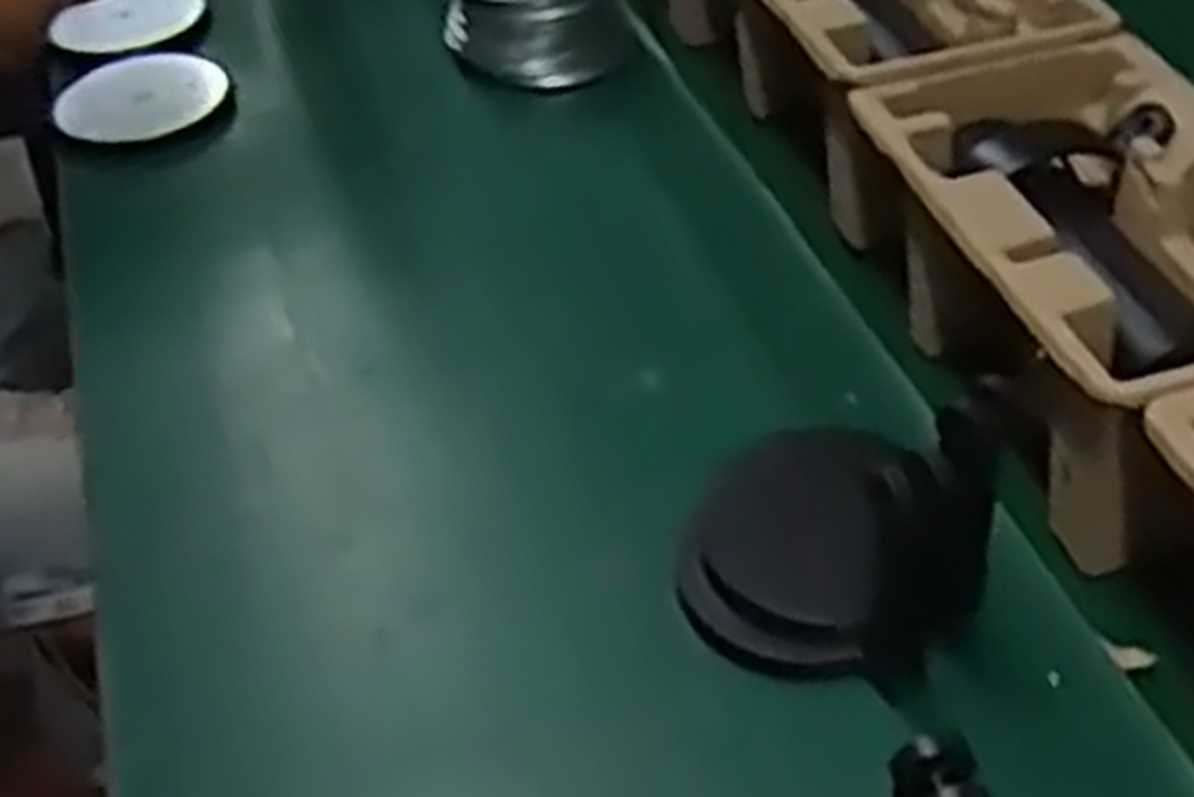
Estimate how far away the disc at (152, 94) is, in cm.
92.3
